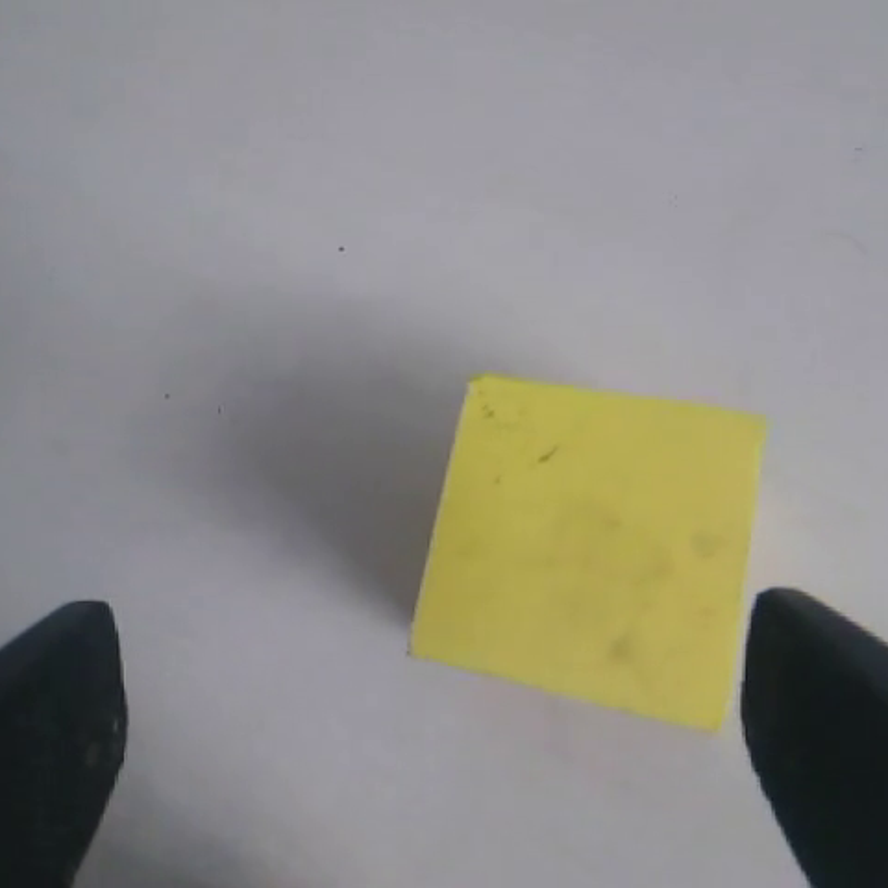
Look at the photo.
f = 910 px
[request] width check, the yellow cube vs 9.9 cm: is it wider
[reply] No
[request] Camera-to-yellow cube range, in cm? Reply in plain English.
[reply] The depth of the yellow cube is 17.9 cm.
